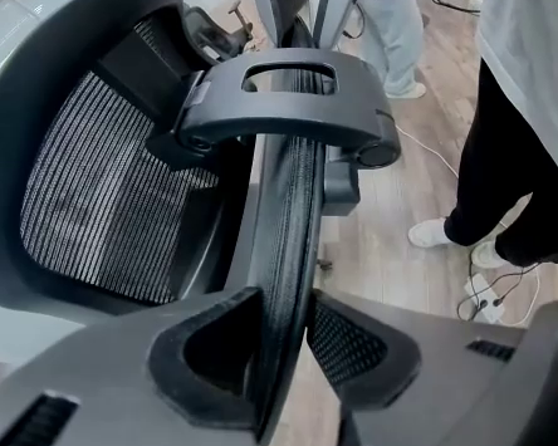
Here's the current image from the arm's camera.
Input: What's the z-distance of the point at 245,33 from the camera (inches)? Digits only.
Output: 48.7
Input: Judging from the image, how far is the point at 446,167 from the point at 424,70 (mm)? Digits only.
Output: 751
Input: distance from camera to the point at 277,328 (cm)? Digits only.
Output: 9.7
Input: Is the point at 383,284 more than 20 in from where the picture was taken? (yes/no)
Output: yes
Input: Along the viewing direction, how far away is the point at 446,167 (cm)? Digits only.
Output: 70.7
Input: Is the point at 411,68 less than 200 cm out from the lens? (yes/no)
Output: yes
